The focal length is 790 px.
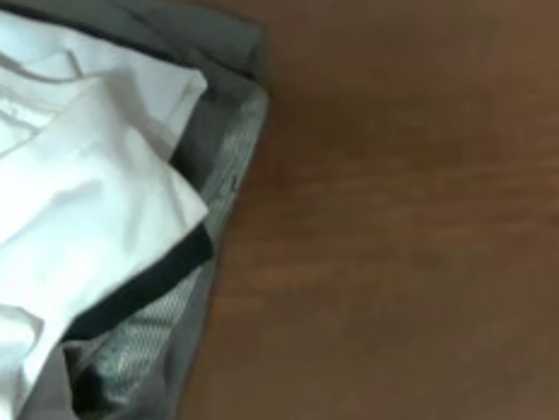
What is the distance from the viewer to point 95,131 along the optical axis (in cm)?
34.1

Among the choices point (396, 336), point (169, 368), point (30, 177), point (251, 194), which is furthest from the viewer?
point (251, 194)

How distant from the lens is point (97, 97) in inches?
13.71

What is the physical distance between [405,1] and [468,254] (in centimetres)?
17.0

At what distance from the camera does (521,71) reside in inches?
18.86

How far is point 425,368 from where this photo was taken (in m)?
0.430

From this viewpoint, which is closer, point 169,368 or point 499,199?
point 169,368

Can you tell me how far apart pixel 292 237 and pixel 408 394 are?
0.112 metres

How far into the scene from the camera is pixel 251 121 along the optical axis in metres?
0.452

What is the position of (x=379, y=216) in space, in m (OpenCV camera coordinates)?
(0.059, 0.004, 0.460)

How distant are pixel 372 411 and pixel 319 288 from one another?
0.076 m

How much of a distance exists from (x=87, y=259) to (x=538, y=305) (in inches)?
9.82

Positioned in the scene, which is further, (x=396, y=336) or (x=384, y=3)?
(x=384, y=3)

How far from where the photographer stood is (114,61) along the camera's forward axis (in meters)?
0.405

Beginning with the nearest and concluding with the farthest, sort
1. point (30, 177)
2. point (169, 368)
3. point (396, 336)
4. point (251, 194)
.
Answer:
1. point (30, 177)
2. point (169, 368)
3. point (396, 336)
4. point (251, 194)

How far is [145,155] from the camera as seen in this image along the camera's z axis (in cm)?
34.5

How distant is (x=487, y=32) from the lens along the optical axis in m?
0.490

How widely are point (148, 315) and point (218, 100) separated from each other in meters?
0.121

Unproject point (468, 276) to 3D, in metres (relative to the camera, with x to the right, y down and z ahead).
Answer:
(0.108, 0.038, 0.443)

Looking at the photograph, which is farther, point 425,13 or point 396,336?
point 425,13

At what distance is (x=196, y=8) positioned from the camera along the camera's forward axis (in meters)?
0.474

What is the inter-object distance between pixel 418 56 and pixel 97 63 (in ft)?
0.654

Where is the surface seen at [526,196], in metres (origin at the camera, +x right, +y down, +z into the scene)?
(0.144, -0.008, 0.454)
